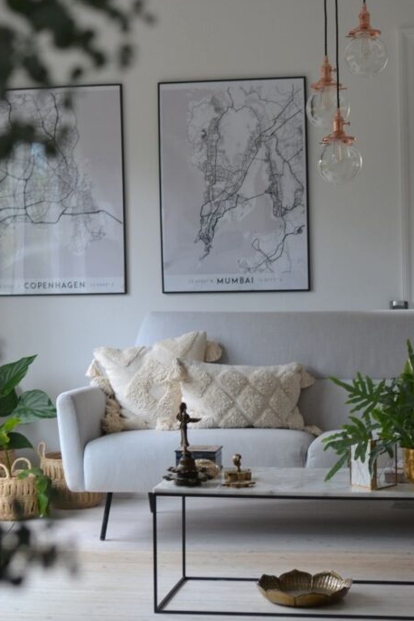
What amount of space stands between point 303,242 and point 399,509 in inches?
58.1

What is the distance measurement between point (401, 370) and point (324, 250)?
891 millimetres

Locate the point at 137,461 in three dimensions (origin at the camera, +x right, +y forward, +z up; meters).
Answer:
(-0.30, 4.79, -0.66)

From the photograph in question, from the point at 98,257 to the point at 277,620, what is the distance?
9.15ft

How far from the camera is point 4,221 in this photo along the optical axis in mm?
6032

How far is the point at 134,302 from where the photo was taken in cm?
598

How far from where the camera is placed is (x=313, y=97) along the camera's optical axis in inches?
168

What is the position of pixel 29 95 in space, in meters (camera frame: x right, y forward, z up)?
(-0.96, 5.89, 1.16)

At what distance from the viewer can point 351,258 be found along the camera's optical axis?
19.2 ft

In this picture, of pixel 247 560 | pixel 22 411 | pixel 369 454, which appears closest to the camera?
pixel 369 454

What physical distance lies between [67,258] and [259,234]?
1063 millimetres

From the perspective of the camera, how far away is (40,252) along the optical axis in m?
6.01

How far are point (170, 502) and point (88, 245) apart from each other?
1466 millimetres

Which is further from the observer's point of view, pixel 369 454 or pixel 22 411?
pixel 22 411

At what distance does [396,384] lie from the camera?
12.5ft

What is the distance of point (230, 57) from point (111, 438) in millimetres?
2239

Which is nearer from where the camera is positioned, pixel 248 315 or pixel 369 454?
pixel 369 454

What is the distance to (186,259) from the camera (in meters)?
5.91

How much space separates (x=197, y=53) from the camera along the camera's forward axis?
5.91 meters

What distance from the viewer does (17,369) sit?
551 centimetres

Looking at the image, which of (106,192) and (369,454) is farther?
(106,192)

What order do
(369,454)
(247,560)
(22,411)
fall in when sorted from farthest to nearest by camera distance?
(22,411)
(247,560)
(369,454)

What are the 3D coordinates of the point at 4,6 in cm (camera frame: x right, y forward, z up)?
(-7, 36, 10)
